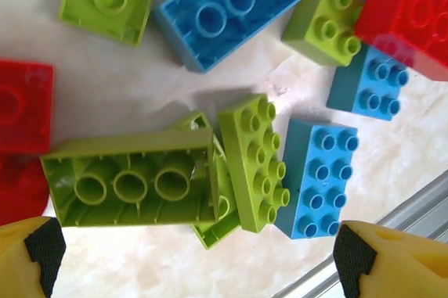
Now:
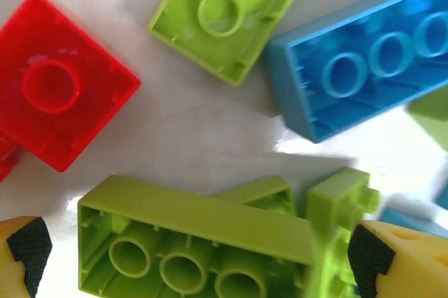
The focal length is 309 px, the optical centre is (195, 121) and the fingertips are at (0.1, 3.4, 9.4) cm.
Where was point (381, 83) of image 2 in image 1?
[248, 21]
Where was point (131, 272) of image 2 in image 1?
[95, 200]
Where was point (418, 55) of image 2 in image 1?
out of view
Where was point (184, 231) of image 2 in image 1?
[121, 152]
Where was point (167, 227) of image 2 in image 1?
[108, 153]
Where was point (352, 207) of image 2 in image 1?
[250, 116]
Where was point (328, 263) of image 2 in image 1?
[246, 164]
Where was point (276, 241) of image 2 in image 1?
[185, 141]
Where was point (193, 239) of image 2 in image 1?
[131, 159]
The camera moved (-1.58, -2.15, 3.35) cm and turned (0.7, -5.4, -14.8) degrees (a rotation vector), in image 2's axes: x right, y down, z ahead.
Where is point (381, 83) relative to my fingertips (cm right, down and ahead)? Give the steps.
In image 1: (248, 21)
Lens distortion: small
Without the rotation = (248, 21) rotated by (-0.7, 5.4, 14.8) degrees = (302, 44)
Parallax in x = 302 - 381 = -79 px
Pixels from centre = 302 - 195 = 107 px
Depth = (focal length * move right - pixels from centre * move ahead) / parallax = (309 * (-1.58) - 107 * 3.35) / (-79) = (-488.22 - 358.45) / (-79) = -846.67 / (-79) = 10.7 cm
Right of the camera = (x - centre x) * depth / focal length = (381 - 195) * 10.7 / 309 = 6.4 cm
Down from the camera = (y - centre y) * depth / focal length = (83 - 121) * 10.7 / 309 = -1.3 cm
From the fingertips = (right, down, depth) - fingertips = (6.4, -1.3, 10.7) - (0.1, 3.4, 9.4) = (6.3, -4.7, 1.3) cm
Between the fingers? no
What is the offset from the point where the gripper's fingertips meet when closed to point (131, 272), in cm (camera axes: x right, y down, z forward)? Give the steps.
In image 1: (95, 200)
Lens distortion: small
Without the rotation = (95, 200) rotated by (-0.7, 5.4, 14.8) degrees = (109, 178)
Parallax in y = 178 - 272 = -94 px
Pixels from centre = 178 - 121 = 57 px
Depth = (focal length * move down - pixels from centre * move ahead) / parallax = (309 * (-2.15) - 57 * 3.35) / (-94) = (-664.35 - 190.95) / (-94) = -855.3 / (-94) = 9.1 cm
Right of the camera = (x - centre x) * depth / focal length = (131 - 195) * 9.1 / 309 = -1.9 cm
Down from the camera = (y - centre y) * depth / focal length = (272 - 121) * 9.1 / 309 = 4.4 cm
From the fingertips = (right, down, depth) - fingertips = (-1.9, 4.4, 9.1) - (0.1, 3.4, 9.4) = (-2.0, 1.0, -0.3) cm
Between the fingers? yes
